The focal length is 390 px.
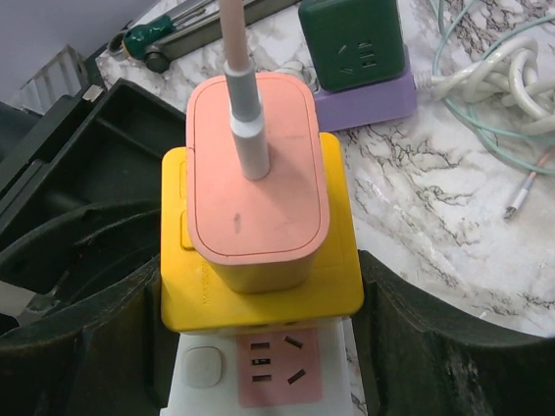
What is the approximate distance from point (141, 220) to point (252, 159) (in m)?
0.124

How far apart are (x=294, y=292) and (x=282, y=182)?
0.136 ft

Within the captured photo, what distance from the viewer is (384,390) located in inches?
3.83

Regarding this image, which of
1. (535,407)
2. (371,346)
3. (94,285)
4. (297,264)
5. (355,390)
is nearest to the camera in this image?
(535,407)

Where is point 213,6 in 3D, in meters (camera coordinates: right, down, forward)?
(-0.071, -0.224, 0.425)

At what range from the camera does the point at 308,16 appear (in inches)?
8.95

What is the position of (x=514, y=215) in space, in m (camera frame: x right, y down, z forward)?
(0.149, 0.005, 0.238)

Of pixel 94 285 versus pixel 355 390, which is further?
pixel 355 390

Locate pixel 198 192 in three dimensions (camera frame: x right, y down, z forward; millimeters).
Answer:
(-16, -3, 76)

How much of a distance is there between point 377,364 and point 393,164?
0.661 feet

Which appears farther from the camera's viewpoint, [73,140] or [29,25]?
[29,25]

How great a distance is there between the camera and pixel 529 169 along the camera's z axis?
9.57 inches

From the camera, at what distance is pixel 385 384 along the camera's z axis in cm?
9.6

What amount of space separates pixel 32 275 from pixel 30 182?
0.127ft

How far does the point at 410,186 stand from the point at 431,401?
22.2cm

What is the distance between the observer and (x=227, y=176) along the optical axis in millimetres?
77

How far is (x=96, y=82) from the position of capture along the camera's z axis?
492 mm

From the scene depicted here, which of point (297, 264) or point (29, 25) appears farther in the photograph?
point (29, 25)

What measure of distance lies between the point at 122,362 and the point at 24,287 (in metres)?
0.101

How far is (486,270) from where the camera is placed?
0.235 metres

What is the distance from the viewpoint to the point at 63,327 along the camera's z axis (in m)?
0.077

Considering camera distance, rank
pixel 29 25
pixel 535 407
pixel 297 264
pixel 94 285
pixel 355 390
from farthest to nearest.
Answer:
pixel 29 25, pixel 355 390, pixel 94 285, pixel 297 264, pixel 535 407

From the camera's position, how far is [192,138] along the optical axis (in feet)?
0.261
